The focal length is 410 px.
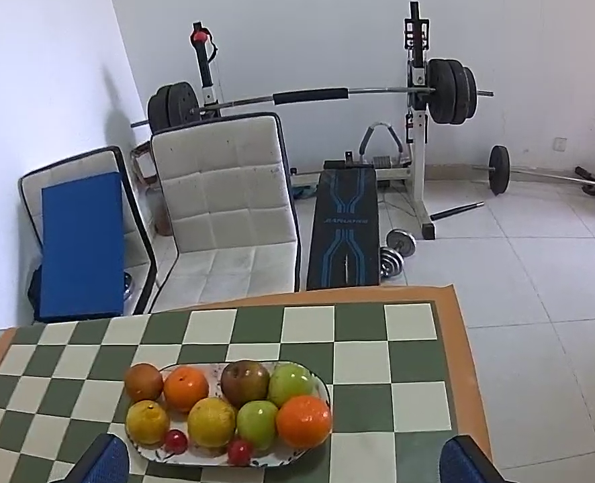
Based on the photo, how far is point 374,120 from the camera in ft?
7.160

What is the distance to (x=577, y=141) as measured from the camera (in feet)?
7.054

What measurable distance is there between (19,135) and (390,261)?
150.7cm

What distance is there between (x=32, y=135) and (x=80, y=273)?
23.87 inches

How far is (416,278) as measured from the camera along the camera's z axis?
1722mm

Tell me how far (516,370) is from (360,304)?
3.247ft

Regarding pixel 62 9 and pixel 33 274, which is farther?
pixel 62 9

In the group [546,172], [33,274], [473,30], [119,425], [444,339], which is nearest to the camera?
[119,425]

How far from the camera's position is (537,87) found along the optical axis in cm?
200.6

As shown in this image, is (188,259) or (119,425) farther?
(188,259)

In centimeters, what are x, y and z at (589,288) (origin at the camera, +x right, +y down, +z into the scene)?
(134.1, 14.5, 155.4)

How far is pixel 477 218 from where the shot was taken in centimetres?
205.3

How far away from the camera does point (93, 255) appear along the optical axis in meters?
1.130

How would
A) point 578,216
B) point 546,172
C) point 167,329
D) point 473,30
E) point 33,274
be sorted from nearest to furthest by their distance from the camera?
point 167,329 < point 33,274 < point 473,30 < point 578,216 < point 546,172

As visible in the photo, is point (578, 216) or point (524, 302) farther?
point (578, 216)

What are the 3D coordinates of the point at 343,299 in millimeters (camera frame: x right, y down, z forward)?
(74, 92, 657)

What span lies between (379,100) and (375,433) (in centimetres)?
196.8

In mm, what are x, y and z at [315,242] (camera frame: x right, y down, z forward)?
(74, 4, 1740)

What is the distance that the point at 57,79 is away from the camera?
1.403 metres

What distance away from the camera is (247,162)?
3.896 ft

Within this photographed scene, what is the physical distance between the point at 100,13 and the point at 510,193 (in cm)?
245.3

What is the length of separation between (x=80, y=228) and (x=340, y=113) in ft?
4.940

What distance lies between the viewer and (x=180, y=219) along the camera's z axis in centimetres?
128.1
